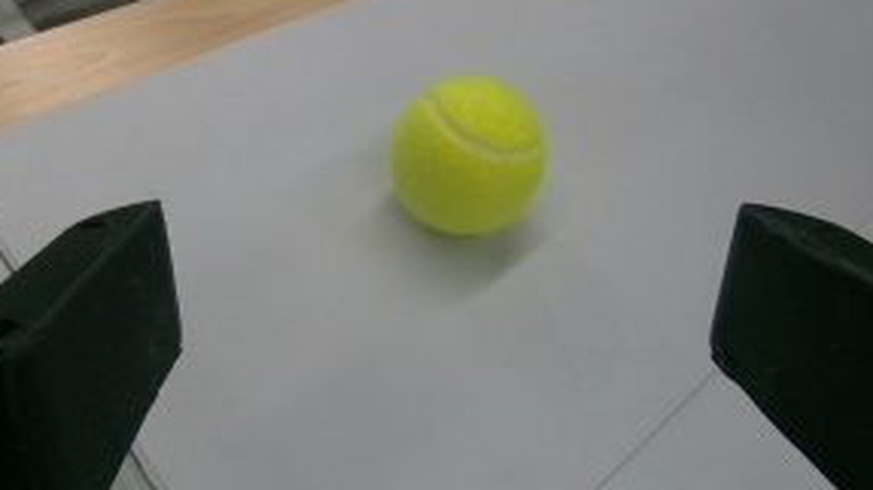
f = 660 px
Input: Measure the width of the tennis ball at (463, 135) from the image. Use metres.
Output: 0.061 m.
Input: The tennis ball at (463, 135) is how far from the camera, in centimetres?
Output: 25.1 cm.
